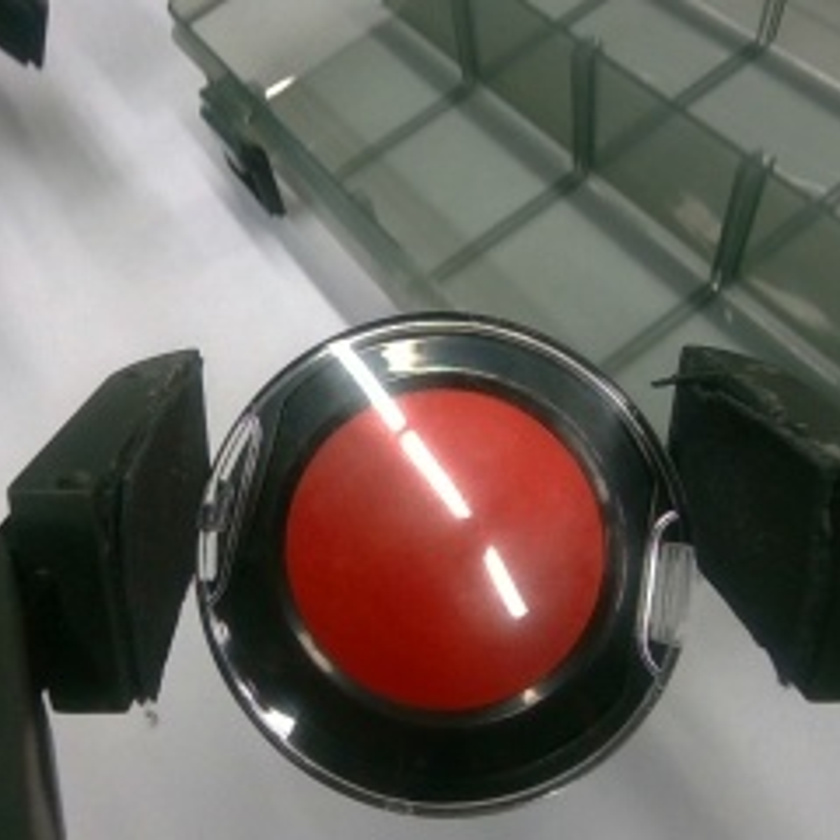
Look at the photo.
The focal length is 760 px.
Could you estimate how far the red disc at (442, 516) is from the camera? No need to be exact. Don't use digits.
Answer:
eight centimetres
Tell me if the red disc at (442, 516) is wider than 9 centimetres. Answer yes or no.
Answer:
no
